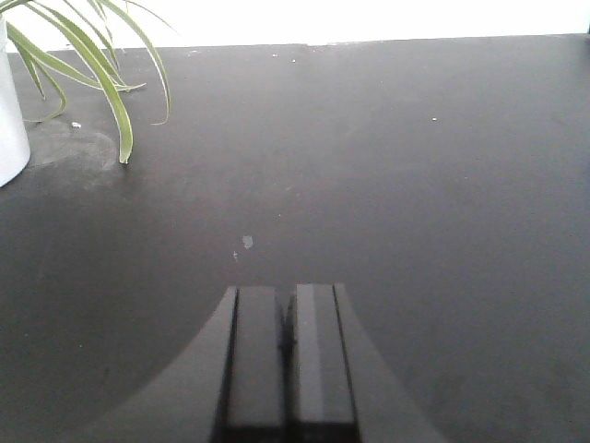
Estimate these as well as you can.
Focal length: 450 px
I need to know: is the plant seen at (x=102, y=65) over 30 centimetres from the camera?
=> Yes
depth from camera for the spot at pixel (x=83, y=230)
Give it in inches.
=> Estimated at 14 inches.
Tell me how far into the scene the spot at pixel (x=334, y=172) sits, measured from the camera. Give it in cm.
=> The depth is 43 centimetres.
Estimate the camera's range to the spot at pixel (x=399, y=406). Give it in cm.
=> 7 centimetres.
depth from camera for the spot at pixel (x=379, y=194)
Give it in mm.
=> 392 millimetres or so.
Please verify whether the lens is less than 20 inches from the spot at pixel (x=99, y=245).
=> Yes
